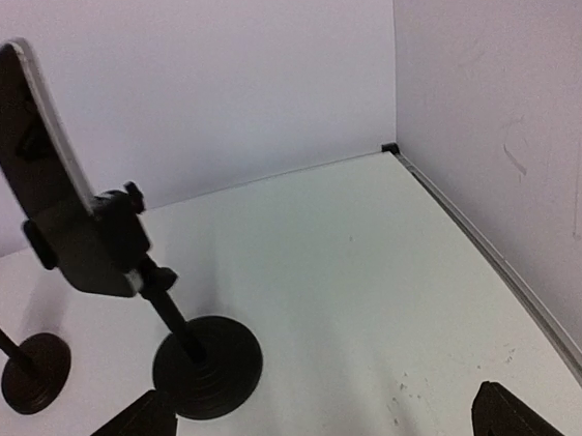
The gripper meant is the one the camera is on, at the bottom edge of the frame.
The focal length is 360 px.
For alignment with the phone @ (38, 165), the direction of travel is left.
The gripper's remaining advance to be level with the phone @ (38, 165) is 7 centimetres.
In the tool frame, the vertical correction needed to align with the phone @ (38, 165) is 6 centimetres up.
